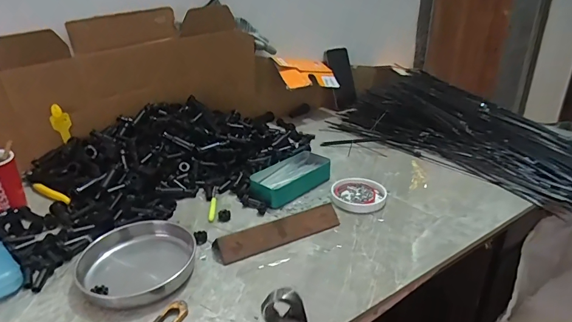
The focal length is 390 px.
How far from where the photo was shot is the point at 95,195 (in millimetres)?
632

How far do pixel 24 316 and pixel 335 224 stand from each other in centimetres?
40.5

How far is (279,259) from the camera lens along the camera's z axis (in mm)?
515

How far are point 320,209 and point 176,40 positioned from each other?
1.686ft

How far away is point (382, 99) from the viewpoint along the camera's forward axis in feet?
3.342

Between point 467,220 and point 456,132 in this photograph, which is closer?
point 467,220

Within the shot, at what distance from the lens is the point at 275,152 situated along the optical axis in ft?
2.676

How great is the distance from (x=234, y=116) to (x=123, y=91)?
0.246 m

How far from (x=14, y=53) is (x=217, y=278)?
54.3cm

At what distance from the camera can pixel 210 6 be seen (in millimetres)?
819

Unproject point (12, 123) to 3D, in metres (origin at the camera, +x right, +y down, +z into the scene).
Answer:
(-0.513, -0.070, 0.733)

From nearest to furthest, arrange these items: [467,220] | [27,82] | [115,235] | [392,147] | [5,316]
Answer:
[5,316], [115,235], [467,220], [27,82], [392,147]

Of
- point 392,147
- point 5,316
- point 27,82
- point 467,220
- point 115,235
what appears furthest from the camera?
point 392,147

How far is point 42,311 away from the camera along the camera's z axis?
0.447 m

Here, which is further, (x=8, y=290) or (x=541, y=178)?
(x=541, y=178)

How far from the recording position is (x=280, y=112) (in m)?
1.092

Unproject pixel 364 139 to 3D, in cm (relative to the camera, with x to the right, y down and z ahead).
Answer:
(18.4, -5.0, 91.1)

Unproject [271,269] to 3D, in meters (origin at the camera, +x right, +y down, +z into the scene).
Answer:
(-0.019, 0.139, 0.497)

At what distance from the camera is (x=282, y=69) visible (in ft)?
3.274

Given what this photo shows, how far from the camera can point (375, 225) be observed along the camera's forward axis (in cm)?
58.6

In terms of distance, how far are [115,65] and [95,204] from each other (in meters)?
0.332

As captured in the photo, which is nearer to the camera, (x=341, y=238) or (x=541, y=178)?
(x=341, y=238)

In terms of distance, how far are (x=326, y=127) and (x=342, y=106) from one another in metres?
0.135
